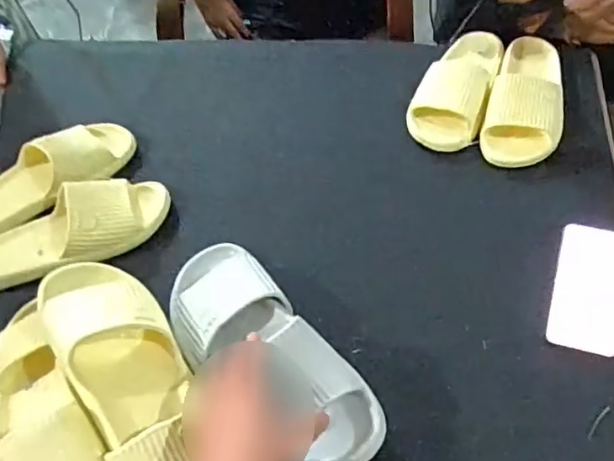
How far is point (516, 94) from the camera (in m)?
0.824
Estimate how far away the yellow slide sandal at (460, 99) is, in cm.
87.4
